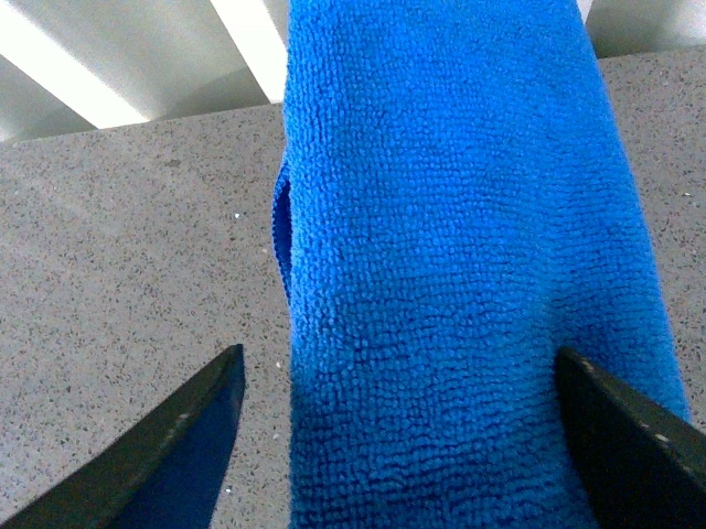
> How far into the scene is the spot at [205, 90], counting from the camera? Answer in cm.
Somewhere near 36.6 centimetres.
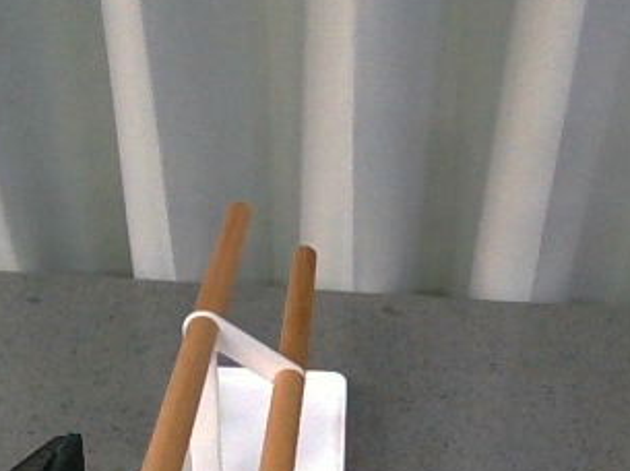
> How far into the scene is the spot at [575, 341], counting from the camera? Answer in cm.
Somewhere near 62.9 centimetres.
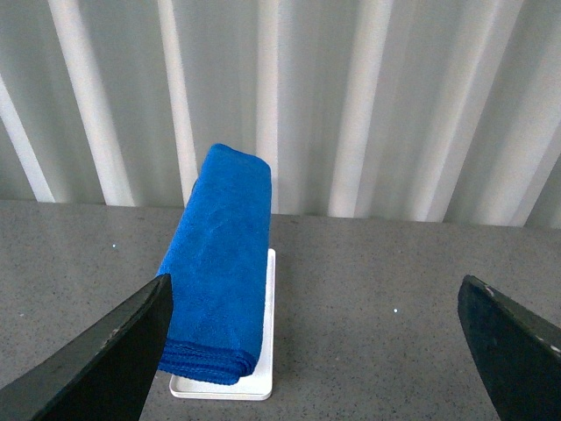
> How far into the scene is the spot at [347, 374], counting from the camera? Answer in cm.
Somewhere near 39.2 centimetres.
